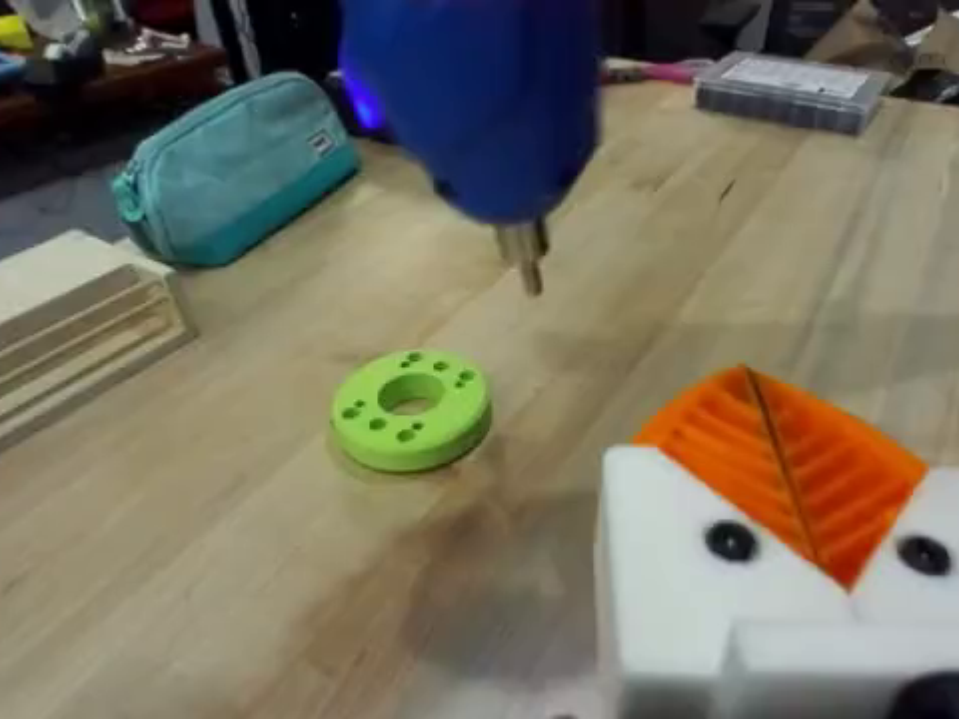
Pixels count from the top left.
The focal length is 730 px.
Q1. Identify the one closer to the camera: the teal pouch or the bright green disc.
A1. the bright green disc

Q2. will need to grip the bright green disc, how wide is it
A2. ~87 mm

